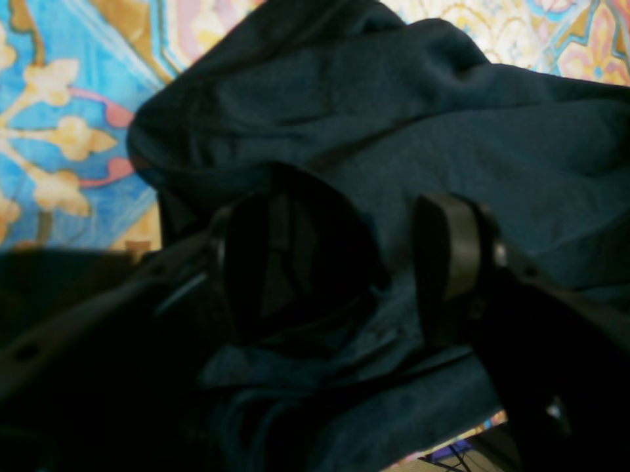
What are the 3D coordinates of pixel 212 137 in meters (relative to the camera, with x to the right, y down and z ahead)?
(-0.032, -0.031, 0.117)

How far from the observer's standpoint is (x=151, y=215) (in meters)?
0.126

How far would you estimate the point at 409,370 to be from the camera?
153mm

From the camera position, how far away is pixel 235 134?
11.8cm

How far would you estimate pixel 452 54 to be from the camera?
154mm

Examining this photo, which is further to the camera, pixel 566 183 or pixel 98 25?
pixel 566 183

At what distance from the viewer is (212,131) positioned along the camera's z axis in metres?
0.117

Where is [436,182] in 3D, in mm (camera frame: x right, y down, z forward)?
(52, -23, 146)

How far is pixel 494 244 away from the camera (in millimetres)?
74

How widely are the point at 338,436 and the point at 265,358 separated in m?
0.038

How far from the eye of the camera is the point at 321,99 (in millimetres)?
135

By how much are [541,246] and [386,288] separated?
0.091 meters

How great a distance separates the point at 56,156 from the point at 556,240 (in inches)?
8.28

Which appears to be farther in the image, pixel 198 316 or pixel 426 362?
pixel 426 362

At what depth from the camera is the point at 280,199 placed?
12.4 centimetres

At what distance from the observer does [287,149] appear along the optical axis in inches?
4.99

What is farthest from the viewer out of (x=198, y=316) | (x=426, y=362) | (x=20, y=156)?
(x=426, y=362)

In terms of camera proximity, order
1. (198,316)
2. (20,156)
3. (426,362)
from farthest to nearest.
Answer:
(426,362) > (20,156) > (198,316)

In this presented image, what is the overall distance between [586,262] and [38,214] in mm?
245

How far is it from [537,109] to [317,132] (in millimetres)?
132

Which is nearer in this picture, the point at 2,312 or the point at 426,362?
the point at 2,312

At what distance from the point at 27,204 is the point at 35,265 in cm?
1.8

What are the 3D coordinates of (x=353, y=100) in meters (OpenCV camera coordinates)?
(0.015, -0.053, 0.139)
